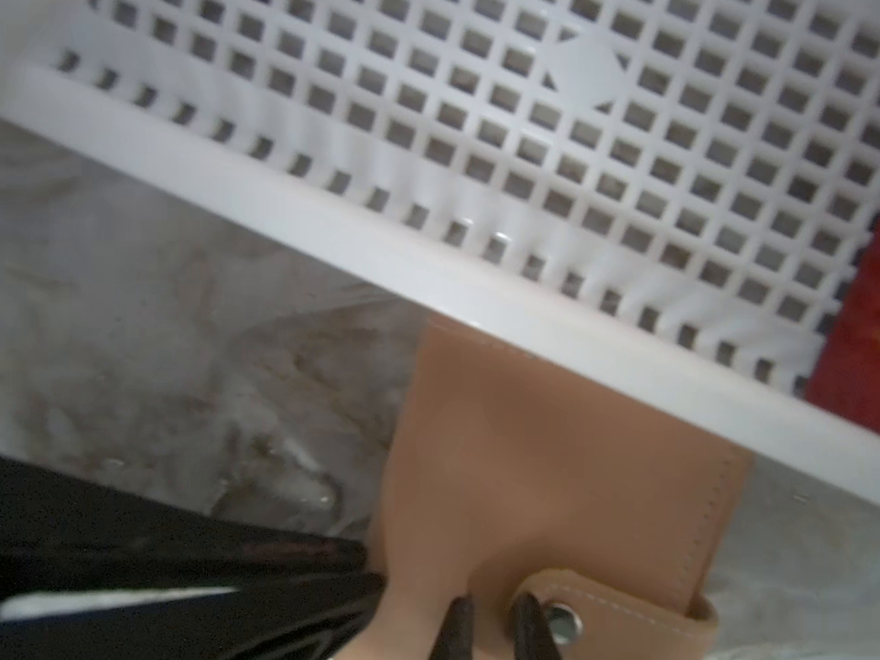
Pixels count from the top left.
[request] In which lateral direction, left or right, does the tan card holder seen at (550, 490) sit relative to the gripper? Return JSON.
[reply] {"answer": "right"}
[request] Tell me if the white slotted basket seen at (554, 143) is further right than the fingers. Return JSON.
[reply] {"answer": true}
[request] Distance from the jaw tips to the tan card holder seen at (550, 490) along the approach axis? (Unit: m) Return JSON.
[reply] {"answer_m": 0.014}
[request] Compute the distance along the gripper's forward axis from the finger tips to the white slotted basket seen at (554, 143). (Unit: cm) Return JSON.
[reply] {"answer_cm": 4.7}
